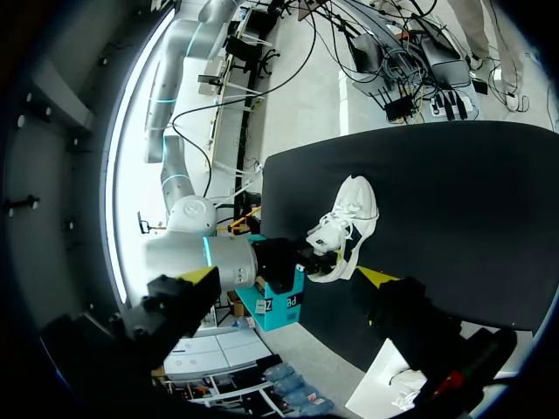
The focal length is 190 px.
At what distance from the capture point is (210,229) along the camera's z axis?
1.033 feet

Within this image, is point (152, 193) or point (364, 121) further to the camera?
point (152, 193)

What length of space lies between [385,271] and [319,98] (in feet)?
6.056

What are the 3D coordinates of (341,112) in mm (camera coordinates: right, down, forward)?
(511, -831, 1438)

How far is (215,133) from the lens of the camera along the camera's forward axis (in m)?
2.487

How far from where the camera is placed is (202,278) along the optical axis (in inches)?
3.14

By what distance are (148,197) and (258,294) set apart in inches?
112.12

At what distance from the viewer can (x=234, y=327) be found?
9.135 ft

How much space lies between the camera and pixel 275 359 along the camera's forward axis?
7.118ft

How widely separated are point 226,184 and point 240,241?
3218mm

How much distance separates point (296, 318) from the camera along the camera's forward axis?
0.636 metres

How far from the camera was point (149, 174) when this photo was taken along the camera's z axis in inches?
99.23

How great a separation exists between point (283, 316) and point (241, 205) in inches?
96.33

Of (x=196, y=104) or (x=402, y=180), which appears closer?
(x=402, y=180)

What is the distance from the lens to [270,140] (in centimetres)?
256.0

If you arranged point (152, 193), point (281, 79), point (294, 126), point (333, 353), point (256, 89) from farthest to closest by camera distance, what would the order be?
1. point (256, 89)
2. point (152, 193)
3. point (281, 79)
4. point (294, 126)
5. point (333, 353)

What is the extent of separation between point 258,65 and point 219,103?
4.319ft

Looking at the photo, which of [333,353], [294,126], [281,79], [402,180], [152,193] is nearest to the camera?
[402,180]

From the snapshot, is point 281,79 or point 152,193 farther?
point 152,193

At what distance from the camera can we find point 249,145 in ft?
10.713

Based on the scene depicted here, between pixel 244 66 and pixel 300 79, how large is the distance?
1.316 meters

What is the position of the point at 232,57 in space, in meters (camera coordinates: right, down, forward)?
(-0.882, -2.564, 2.326)

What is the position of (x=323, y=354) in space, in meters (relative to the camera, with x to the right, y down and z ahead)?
(0.434, 1.631, 1.479)
